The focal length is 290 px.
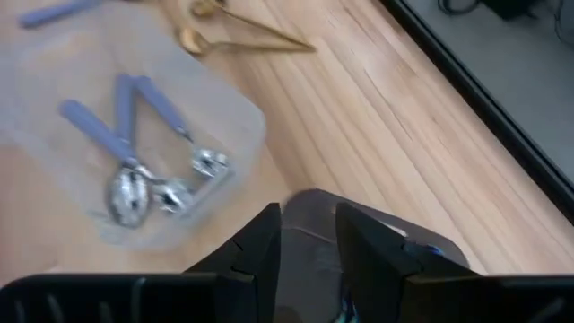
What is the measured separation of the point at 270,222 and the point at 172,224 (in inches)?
8.34

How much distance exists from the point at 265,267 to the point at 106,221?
0.835 feet

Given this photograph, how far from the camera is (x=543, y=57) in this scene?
205.0cm

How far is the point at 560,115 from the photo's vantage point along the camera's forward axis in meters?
1.799

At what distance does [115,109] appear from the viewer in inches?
12.16

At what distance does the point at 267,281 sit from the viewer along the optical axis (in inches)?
2.59

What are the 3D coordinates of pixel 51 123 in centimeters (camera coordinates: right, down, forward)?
(-23.9, -4.1, 29.2)

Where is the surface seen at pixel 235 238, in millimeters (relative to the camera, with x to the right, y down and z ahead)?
(-13, 19, 74)

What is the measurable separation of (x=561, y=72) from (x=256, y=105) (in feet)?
8.646

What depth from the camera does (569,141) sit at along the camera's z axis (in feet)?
5.602

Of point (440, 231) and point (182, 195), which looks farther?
point (440, 231)

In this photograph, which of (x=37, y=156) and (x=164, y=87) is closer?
(x=37, y=156)

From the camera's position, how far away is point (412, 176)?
337 millimetres

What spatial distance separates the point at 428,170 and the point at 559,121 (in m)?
2.093

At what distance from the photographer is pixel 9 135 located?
278mm

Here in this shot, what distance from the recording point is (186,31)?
1.228ft

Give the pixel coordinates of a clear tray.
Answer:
(235, 106)

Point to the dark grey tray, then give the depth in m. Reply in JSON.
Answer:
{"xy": [316, 208], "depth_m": 0.297}

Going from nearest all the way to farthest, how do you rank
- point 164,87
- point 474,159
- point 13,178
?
point 13,178
point 164,87
point 474,159
